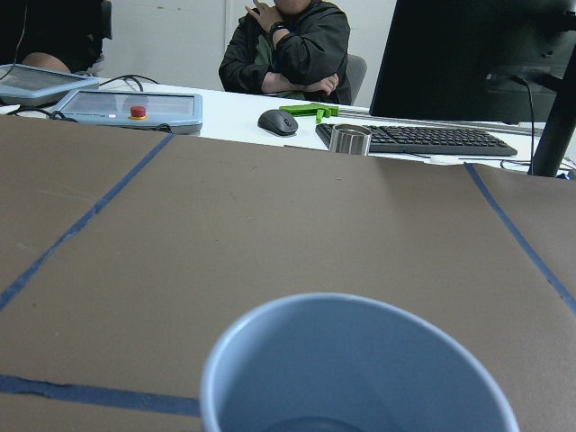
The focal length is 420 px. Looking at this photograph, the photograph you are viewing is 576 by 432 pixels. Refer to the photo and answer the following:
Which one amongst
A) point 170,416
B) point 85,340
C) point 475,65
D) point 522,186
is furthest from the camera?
point 475,65

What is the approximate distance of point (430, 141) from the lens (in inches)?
36.16

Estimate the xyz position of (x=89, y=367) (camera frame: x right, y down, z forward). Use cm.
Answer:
(-10.9, 8.4, 22.7)

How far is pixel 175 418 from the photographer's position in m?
0.206

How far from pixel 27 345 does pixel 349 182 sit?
0.350 meters

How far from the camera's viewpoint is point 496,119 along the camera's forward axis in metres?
0.671

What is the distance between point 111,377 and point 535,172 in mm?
665

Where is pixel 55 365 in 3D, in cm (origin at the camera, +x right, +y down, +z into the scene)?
(-12.7, 8.2, 22.6)

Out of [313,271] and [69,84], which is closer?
[313,271]

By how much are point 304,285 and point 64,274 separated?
17.1cm

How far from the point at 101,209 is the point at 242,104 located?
0.788 meters

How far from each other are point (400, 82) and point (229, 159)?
277mm

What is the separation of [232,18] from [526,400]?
2.327m

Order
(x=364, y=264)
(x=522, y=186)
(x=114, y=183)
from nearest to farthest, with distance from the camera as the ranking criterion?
(x=364, y=264)
(x=114, y=183)
(x=522, y=186)

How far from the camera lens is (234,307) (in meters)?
0.281

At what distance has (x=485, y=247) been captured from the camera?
385mm

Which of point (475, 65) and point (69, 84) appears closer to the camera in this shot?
point (475, 65)

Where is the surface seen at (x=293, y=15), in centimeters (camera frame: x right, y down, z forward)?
(1.5, -64.4, 134.7)

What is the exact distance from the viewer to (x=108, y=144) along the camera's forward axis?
511mm

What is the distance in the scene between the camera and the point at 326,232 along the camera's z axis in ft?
1.244

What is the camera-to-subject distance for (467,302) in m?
0.310

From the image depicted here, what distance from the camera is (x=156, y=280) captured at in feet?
0.976

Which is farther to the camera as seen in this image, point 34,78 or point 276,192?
point 34,78
